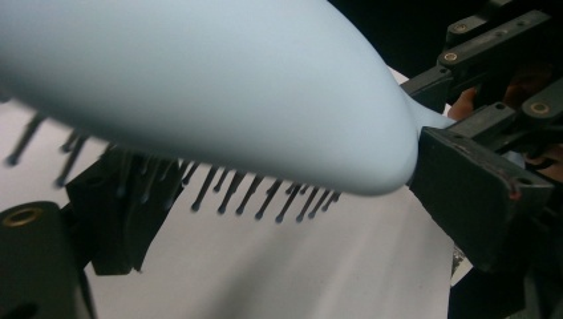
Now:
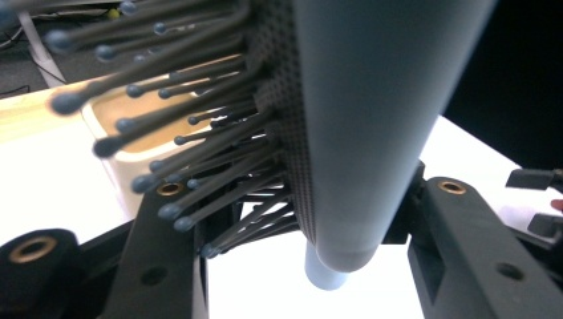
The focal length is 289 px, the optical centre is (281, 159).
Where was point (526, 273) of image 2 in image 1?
moved
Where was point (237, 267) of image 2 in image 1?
out of view
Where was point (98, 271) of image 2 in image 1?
on the gripper
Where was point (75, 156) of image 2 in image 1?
out of view
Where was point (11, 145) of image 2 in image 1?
out of view
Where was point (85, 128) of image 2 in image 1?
out of view
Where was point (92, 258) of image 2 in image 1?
on the gripper
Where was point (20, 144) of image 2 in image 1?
out of view
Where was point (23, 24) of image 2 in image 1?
out of view
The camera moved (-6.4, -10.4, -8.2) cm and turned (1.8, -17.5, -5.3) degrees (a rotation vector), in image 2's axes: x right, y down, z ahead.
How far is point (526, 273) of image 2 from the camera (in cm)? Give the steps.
In image 1: it moved, so can't triangulate
Estimated depth ≈ 5.3 cm
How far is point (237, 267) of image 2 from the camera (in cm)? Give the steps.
In image 1: out of view, so can't triangulate
Estimated depth ≈ 25.8 cm
